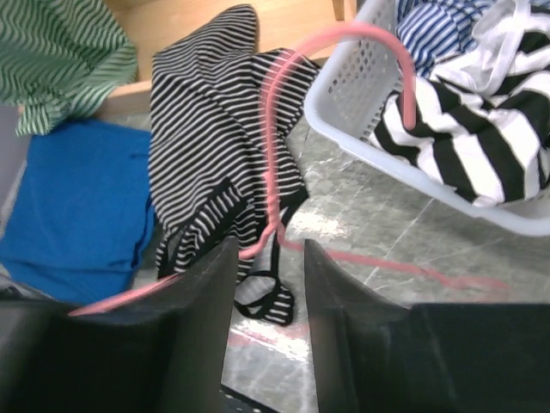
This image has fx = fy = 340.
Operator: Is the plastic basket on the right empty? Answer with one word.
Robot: No
Operator: I need to know which of the basket at 361,95 and the blue cloth at 77,198 is farther from the camera.
Robot: blue cloth
Operator: Please report the distance between the lens and pixel 314,21. In cm, please. Roughly is fine. Just the number.
Robot: 50
Operator: How far away does pixel 219,331 sit from the point where this was shot? In cm, please. Roughly is fine. Just the number.
Robot: 11
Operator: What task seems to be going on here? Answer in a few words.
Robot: Sorting or tidying laundry
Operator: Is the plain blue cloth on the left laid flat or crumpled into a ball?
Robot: The plain blue cloth is laid flat.
